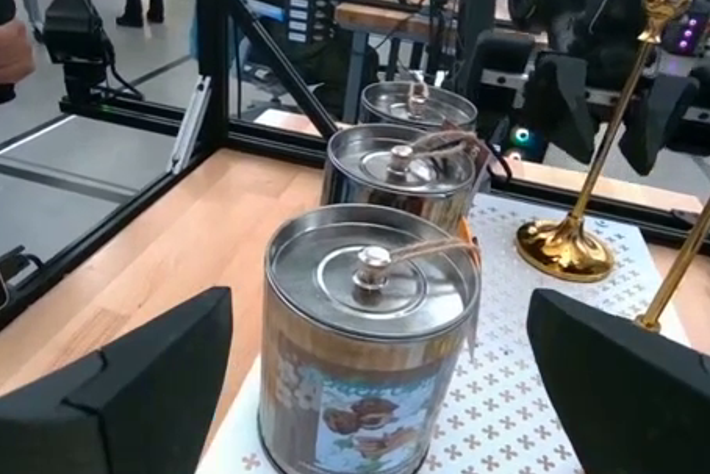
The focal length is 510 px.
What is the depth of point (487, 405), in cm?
24.2
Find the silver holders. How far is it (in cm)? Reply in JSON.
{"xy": [371, 343], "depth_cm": 15.0}
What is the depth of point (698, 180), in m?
2.978
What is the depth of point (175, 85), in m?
3.244
